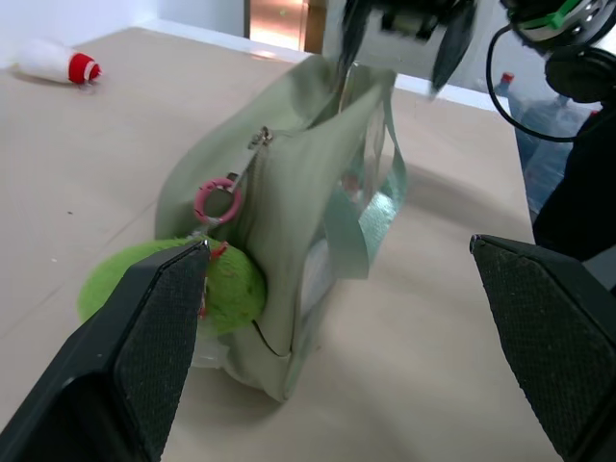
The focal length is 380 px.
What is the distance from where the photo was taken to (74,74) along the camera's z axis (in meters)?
0.511

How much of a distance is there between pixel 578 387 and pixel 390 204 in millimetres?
232

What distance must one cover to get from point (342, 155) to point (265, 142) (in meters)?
0.035

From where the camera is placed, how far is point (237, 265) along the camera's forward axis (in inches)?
6.42

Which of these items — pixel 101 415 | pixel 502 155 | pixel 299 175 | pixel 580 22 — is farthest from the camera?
pixel 502 155

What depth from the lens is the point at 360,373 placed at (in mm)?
262

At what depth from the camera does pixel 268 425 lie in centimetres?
23.0

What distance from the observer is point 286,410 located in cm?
23.8

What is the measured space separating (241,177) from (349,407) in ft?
0.552

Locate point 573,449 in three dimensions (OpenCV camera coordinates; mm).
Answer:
(44, 37, 64)

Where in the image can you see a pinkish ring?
[216,201]

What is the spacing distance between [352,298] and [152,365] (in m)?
0.253

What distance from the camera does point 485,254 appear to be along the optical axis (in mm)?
92

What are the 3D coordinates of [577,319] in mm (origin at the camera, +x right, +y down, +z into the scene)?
(45, 15, 64)

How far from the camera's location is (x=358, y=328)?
0.289 meters

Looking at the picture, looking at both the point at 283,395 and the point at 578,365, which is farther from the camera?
the point at 283,395

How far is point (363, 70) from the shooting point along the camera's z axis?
0.812ft

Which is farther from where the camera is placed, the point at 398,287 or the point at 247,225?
the point at 398,287
